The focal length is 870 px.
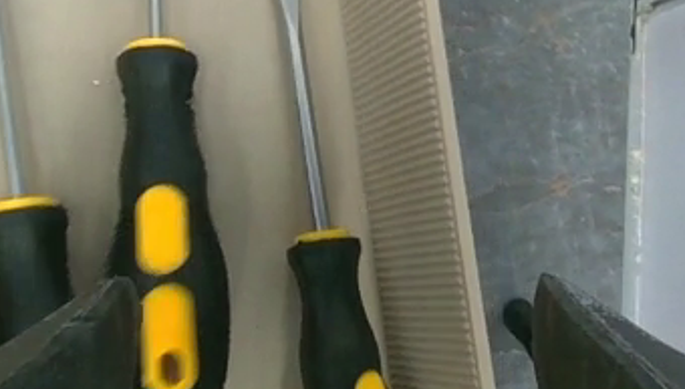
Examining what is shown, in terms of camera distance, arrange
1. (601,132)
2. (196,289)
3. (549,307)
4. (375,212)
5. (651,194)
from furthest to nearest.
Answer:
1. (651,194)
2. (601,132)
3. (375,212)
4. (196,289)
5. (549,307)

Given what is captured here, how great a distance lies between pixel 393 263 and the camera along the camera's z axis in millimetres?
213

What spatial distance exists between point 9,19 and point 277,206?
0.074 m

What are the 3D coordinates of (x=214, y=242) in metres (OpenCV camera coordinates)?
(-0.028, 0.010, 0.188)

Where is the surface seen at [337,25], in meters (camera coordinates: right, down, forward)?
(-0.001, -0.044, 0.225)

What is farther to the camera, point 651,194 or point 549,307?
point 651,194

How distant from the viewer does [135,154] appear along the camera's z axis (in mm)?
188

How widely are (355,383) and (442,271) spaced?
0.032m

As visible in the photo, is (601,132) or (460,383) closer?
(460,383)

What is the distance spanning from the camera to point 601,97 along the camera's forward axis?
53.0 centimetres

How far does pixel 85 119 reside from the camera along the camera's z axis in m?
0.194

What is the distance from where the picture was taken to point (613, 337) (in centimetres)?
11.1

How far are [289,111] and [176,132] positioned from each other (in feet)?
0.119

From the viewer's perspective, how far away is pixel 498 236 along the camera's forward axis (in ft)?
1.580

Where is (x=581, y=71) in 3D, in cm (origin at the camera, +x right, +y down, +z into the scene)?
(14.5, -7.4, 52.6)

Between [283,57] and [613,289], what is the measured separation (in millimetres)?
356

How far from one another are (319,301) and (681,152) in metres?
0.432

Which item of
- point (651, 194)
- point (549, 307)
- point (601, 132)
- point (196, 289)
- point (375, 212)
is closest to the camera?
point (549, 307)

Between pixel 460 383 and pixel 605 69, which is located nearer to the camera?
pixel 460 383

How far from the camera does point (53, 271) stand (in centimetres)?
17.6

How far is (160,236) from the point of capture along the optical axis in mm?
181

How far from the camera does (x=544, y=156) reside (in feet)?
1.656

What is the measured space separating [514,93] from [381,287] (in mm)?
307
